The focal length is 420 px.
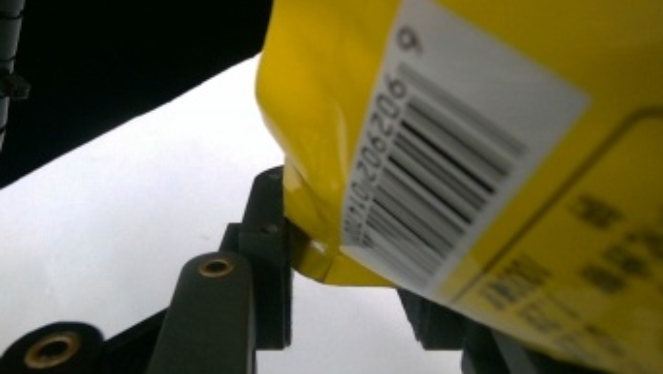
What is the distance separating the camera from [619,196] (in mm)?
48

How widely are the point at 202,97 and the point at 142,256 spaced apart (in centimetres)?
18.2

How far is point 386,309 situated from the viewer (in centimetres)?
23.0

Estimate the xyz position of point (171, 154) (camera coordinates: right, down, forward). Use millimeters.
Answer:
(-135, -28, 348)

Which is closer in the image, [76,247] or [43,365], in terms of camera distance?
[43,365]

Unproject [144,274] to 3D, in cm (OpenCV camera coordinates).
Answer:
(-12.2, 5.7, 26.7)

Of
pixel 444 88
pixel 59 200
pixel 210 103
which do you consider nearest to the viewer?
pixel 444 88

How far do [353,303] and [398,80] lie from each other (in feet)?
0.654

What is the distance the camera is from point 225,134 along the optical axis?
35.6cm

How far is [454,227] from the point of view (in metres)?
0.057

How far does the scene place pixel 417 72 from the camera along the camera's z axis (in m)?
0.048

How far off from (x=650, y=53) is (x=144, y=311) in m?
0.268

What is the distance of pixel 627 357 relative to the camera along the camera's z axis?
0.062 meters

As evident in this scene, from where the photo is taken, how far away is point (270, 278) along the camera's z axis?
0.083 m

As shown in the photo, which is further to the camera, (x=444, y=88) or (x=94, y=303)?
(x=94, y=303)

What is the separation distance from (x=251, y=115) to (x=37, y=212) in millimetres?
189

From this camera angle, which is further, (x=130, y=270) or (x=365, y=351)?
(x=130, y=270)

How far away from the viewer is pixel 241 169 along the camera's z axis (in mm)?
322

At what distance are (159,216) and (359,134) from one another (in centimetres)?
27.5

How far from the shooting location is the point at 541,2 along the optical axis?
0.039 metres

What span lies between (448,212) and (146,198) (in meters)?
0.304

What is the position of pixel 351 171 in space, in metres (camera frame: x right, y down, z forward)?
(0.003, -0.002, 0.066)

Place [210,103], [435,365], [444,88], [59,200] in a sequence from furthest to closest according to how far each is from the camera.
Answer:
[210,103] → [59,200] → [435,365] → [444,88]
